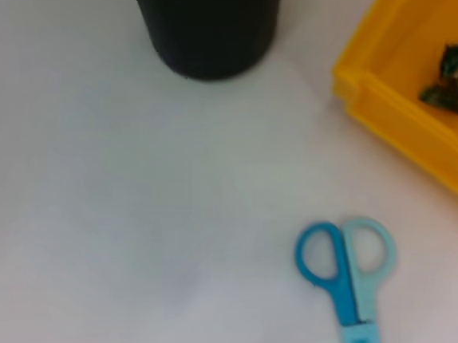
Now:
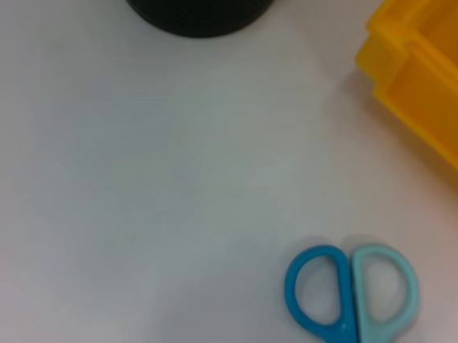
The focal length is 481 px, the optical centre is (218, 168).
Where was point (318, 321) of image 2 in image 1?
[322, 277]
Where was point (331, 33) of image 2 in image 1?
[315, 65]
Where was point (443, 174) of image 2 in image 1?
[406, 162]
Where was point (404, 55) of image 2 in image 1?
[358, 88]
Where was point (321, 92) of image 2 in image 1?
[310, 110]
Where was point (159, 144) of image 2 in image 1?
[196, 160]
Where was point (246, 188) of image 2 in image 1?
[262, 186]
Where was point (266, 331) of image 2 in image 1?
[285, 287]
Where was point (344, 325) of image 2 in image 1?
[341, 280]
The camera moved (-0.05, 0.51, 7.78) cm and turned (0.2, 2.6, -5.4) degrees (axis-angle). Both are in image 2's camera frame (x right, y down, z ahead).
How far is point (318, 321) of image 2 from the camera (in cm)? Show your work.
Same point in image 1: (322, 277)
Lens distortion: small
With the camera's turn undone = (322, 277) rotated by (-0.2, -2.6, 5.4) degrees = (289, 286)
Shift in y = 286 - 321 = -35 px
Pixels from centre = 286 - 168 = 118 px
Depth = (focal length × move down - pixels from centre × move ahead) / shift = (481 × 0.51 - 118 × 7.78) / (-35) = (245.31 - 918.04) / (-35) = -672.73 / (-35) = 19.2 cm
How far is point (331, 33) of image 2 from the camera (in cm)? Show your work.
Same point in image 1: (315, 65)
Lens distortion: small
With the camera's turn undone = (315, 65) rotated by (-0.2, -2.6, 5.4) degrees = (302, 76)
Shift in y = 76 - 33 = 43 px
Pixels from centre = 76 - 168 = -92 px
Depth = (focal length × move down - pixels from centre × move ahead) / shift = (481 × 0.51 - (-92) × 7.78) / 43 = (245.31 - (-715.76)) / 43 = 961.07 / 43 = 22.4 cm
